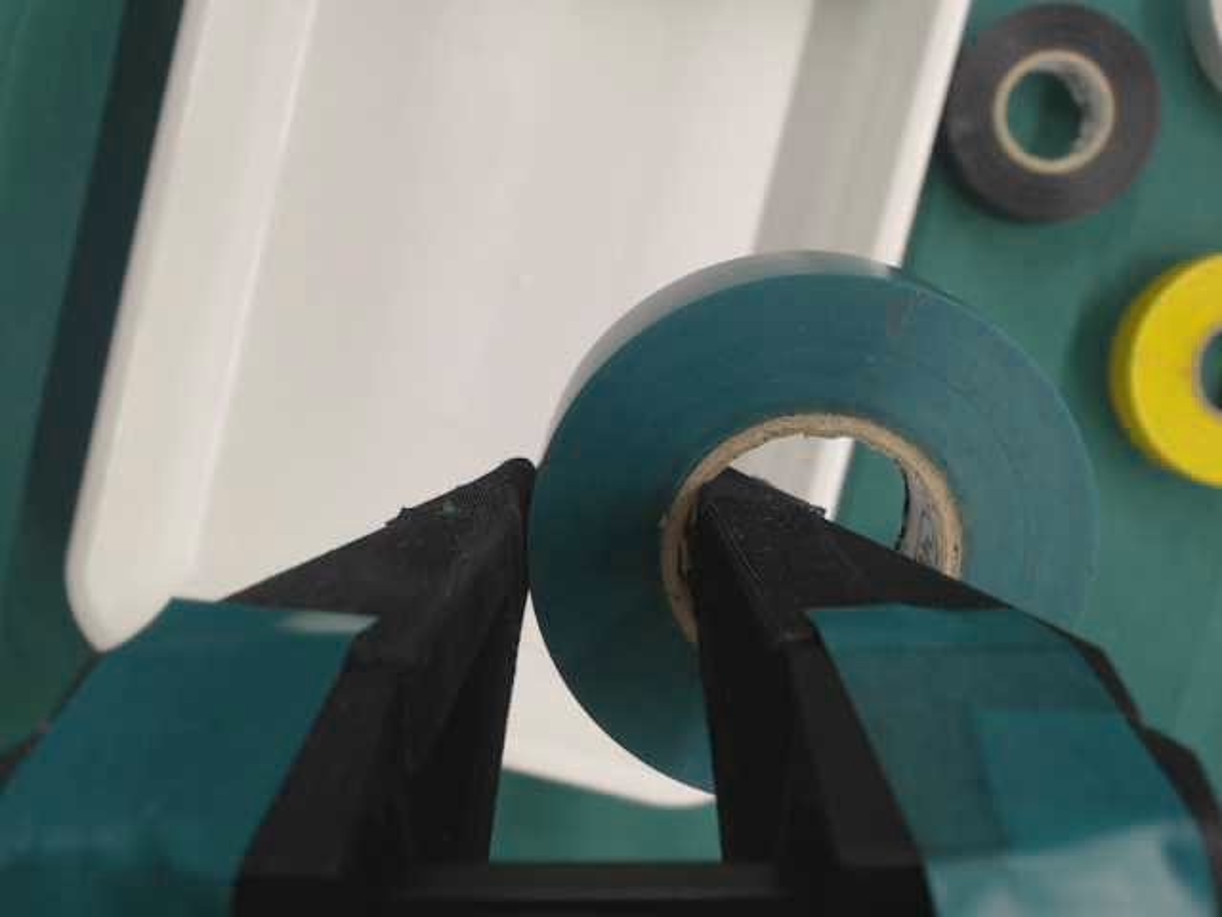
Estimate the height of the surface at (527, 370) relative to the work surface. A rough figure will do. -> about 0 cm
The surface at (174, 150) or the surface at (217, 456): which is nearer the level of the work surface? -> the surface at (217, 456)
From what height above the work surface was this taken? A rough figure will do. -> about 41 cm
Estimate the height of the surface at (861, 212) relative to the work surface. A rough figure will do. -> about 3 cm
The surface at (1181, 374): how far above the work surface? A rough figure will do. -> about 2 cm
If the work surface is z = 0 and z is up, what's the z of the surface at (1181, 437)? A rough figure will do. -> about 2 cm
